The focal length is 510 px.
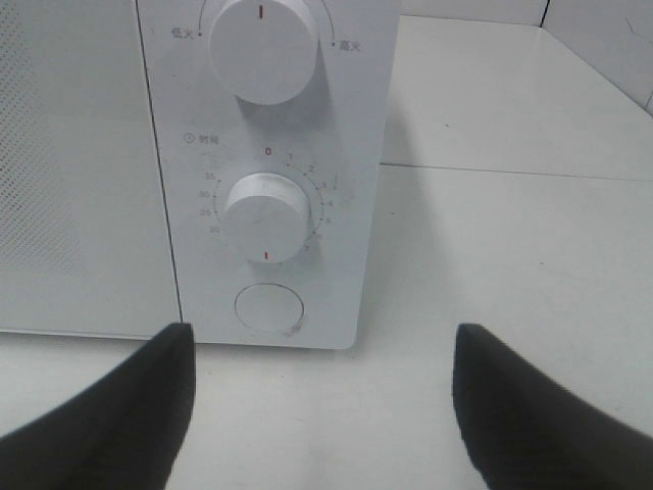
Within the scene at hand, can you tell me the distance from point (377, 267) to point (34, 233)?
0.218 m

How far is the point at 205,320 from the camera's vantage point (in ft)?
0.887

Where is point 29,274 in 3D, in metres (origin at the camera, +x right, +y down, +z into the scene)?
(-0.148, 0.024, 0.255)

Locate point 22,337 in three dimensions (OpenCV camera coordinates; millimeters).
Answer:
(-172, 64, 292)

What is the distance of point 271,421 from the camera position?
26.1 centimetres

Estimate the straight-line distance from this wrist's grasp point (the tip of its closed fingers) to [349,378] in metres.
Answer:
0.177

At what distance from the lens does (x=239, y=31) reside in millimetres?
171

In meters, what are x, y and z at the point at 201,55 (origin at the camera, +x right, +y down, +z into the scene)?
(-0.047, -0.064, 0.192)

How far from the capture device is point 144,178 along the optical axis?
0.223 meters

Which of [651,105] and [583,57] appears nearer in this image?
[651,105]

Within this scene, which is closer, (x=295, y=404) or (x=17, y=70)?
(x=17, y=70)

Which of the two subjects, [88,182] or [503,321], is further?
[503,321]

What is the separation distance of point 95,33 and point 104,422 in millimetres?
161

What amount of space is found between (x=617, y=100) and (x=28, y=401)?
0.753 m

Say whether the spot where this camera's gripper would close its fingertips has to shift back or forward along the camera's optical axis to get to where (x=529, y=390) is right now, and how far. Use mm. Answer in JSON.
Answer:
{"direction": "back", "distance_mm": 32}

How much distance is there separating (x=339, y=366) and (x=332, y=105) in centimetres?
15.9

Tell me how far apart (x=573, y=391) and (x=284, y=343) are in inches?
6.60

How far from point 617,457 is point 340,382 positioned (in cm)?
22.6

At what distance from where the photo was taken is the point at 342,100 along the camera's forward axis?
201 millimetres

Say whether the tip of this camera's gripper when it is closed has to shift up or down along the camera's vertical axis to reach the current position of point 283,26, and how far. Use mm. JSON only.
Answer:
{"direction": "up", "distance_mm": 97}

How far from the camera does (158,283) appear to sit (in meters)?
0.257

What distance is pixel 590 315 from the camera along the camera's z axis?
34.8cm

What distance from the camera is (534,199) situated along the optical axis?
472mm

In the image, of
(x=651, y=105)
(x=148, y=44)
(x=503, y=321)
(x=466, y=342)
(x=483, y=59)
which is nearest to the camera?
(x=466, y=342)

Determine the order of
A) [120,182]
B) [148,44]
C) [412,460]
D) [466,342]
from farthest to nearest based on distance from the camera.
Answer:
[412,460] > [120,182] > [148,44] > [466,342]

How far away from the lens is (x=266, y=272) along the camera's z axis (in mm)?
250

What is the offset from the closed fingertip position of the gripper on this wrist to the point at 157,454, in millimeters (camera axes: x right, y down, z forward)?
(-31, 11, -26)
